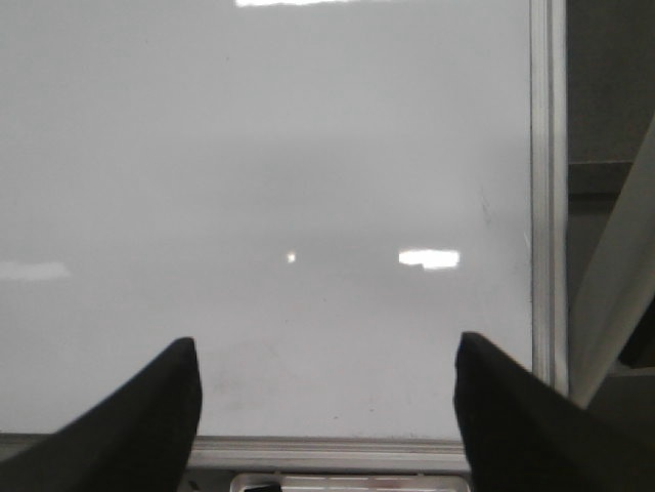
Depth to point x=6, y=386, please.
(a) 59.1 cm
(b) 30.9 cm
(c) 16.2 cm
b
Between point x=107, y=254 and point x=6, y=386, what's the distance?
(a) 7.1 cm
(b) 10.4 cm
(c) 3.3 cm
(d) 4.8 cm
b
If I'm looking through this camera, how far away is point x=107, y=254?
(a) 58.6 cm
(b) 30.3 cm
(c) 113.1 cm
b
